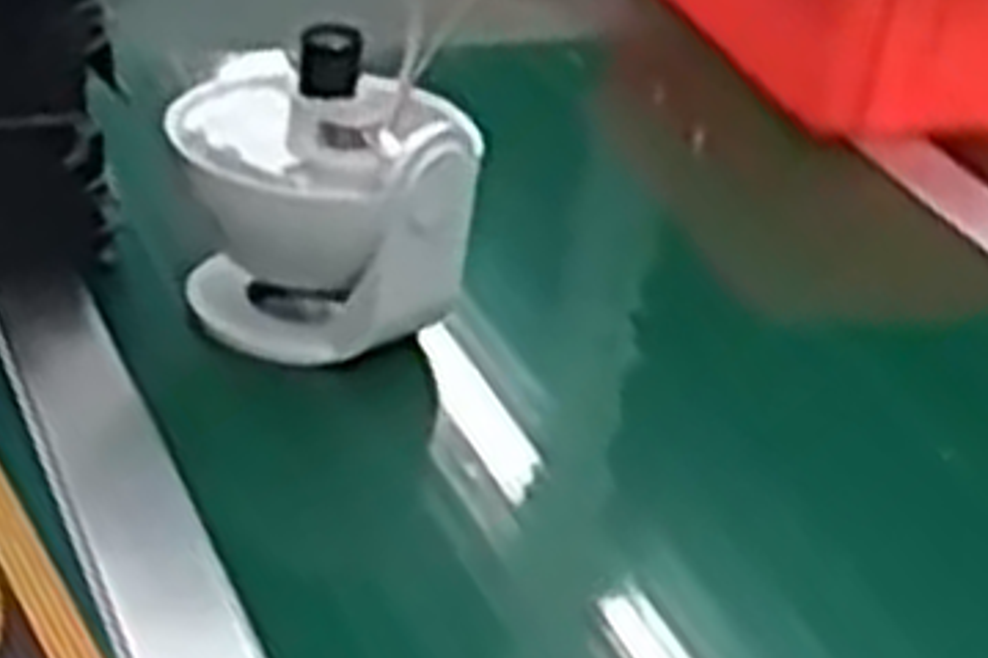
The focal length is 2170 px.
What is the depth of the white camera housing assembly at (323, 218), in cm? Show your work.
Edge pixels: (325, 23), (325, 370)
Real size ≈ 13.5 cm
Apparent size = 370 − 23 = 347 px
Depth = focal length × real size / apparent size = 2170 × 13.5 / 347 = 84.4 cm
